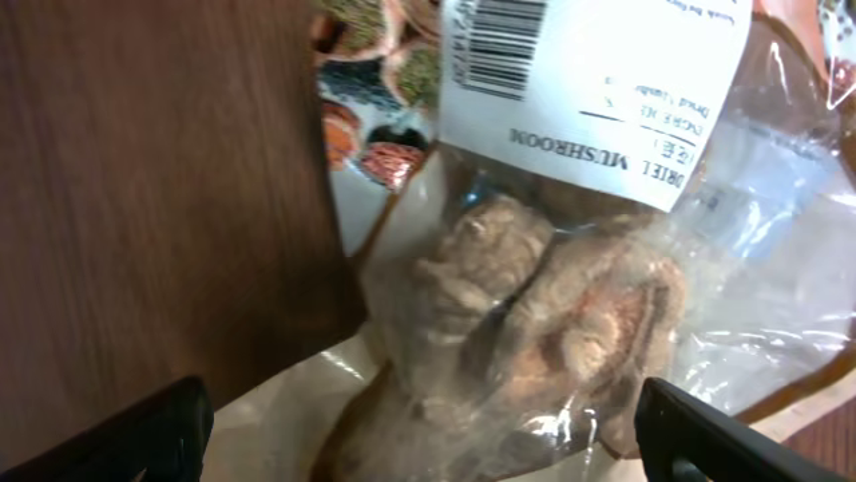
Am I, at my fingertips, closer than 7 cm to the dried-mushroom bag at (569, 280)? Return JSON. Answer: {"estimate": true}
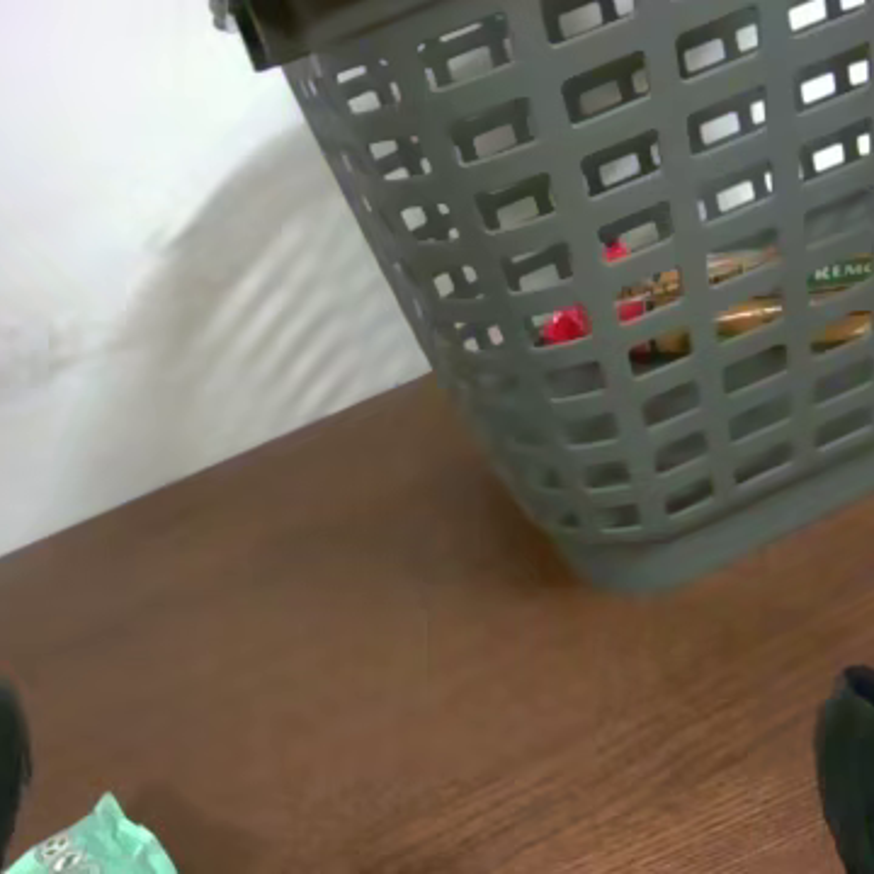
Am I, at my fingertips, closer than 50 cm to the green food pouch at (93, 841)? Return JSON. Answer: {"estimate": true}
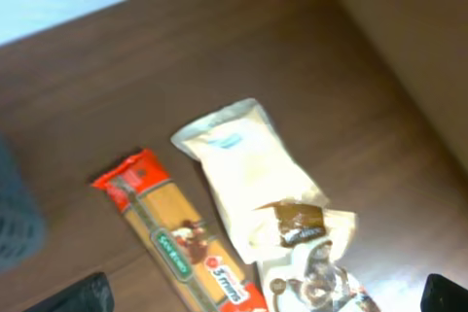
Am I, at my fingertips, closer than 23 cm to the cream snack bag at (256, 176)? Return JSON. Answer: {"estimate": false}
